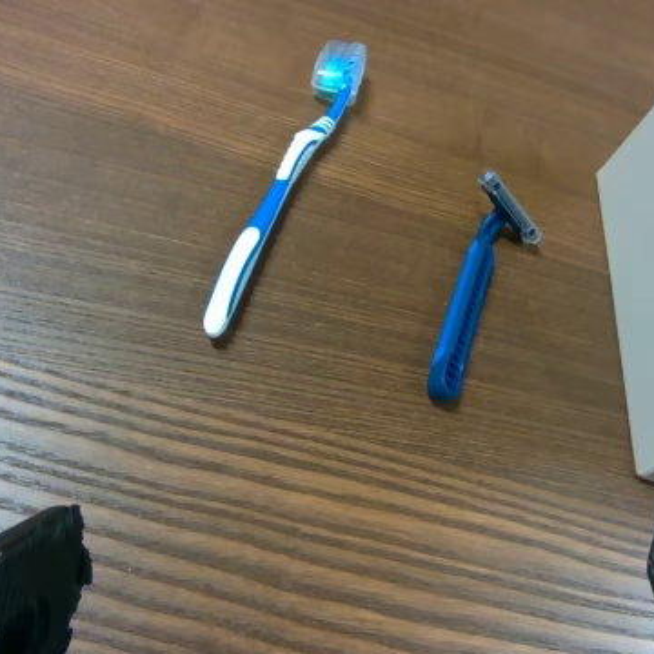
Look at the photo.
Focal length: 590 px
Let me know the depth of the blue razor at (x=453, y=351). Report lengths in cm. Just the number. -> 23.1
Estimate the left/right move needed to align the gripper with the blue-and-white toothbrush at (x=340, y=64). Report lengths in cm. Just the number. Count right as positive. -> -1.5
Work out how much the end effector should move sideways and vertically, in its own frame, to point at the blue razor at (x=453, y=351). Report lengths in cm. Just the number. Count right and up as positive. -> +3.3, -3.8
